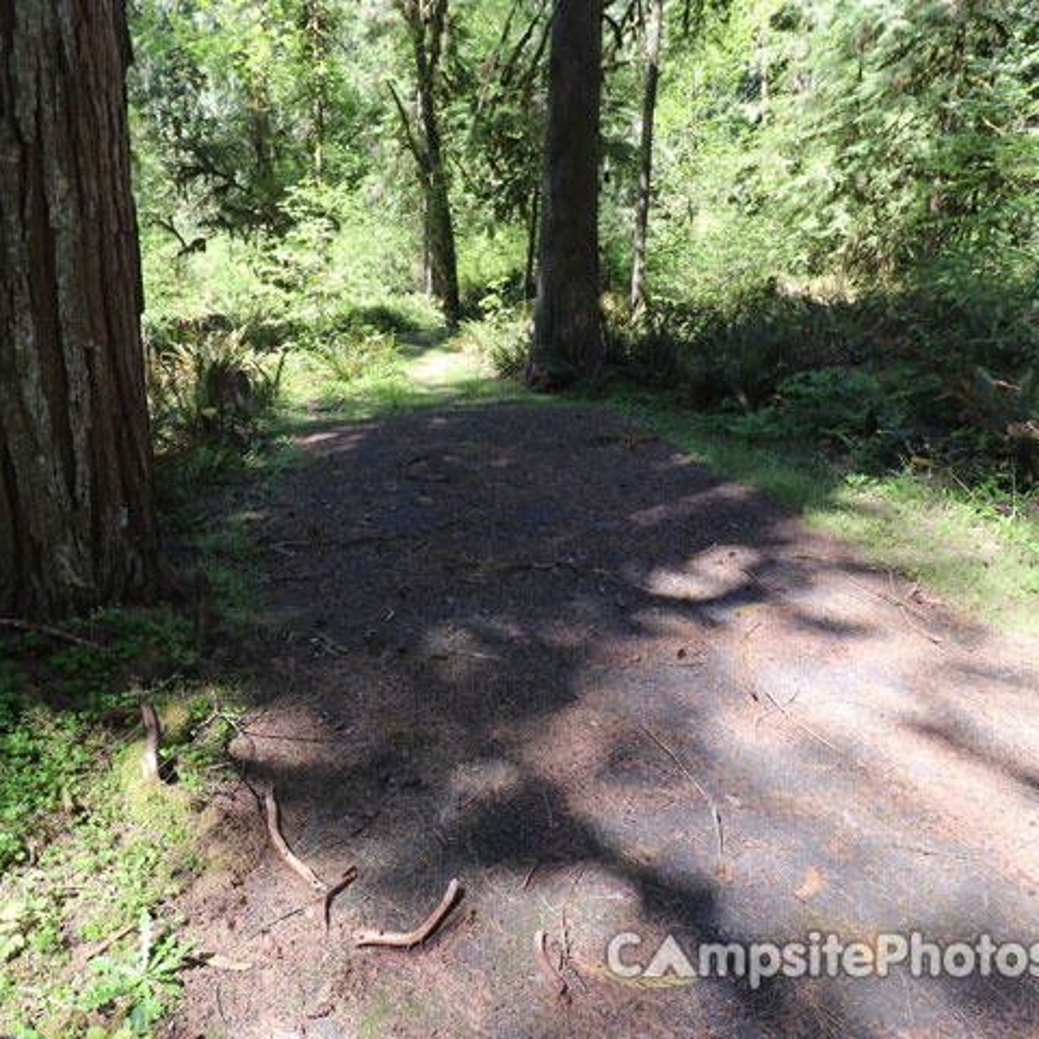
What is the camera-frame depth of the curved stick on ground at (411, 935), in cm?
181.9
